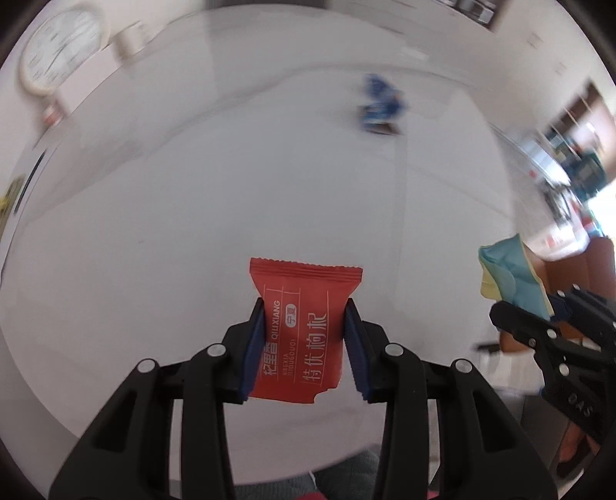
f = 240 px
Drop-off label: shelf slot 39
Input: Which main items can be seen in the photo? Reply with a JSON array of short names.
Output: ["white table", "red packet", "blue crumpled item", "light blue and yellow item", "black gripper fingers"]
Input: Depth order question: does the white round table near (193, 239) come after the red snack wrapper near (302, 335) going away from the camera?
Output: Yes.
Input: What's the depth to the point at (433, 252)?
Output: ~20.6 cm.
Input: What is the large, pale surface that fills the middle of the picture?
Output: A table
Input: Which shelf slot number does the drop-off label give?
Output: 39
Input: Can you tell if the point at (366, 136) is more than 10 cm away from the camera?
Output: Yes.
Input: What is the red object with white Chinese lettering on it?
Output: A small packet
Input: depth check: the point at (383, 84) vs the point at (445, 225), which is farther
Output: The point at (383, 84).
